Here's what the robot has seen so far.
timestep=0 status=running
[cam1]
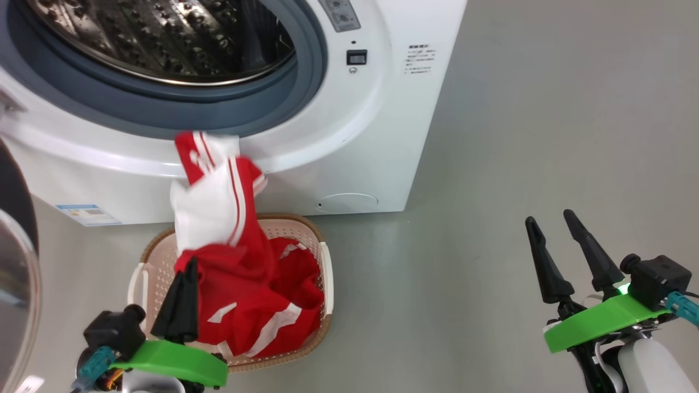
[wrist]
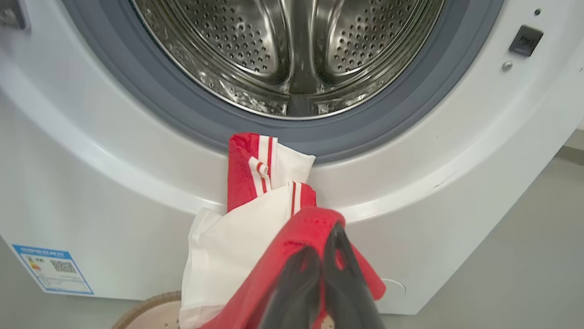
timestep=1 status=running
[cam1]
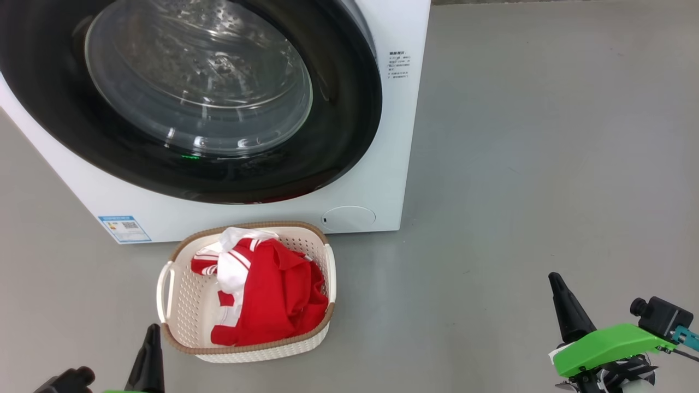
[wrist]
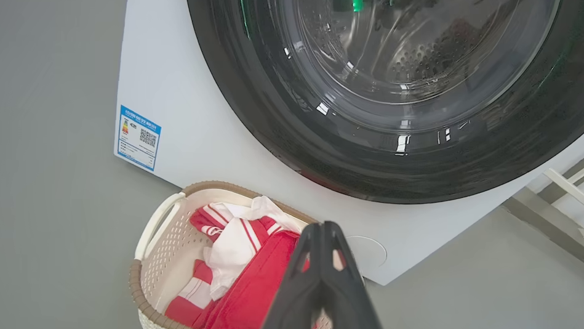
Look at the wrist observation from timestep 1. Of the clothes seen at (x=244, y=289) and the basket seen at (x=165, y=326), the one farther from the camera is the clothes.
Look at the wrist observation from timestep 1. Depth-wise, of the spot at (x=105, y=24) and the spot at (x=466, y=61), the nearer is the spot at (x=466, y=61).
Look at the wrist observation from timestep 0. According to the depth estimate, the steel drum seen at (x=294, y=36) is four hundred ninety-nine millimetres from the camera.
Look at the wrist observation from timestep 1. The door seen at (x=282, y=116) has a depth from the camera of three hundred eighty-five millimetres.
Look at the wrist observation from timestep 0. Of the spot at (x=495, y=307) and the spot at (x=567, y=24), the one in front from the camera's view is the spot at (x=567, y=24).
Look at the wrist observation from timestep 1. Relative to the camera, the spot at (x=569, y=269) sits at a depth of one thousand fifty millimetres.
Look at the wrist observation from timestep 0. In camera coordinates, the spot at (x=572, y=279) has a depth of five hundred eighty-nine millimetres.
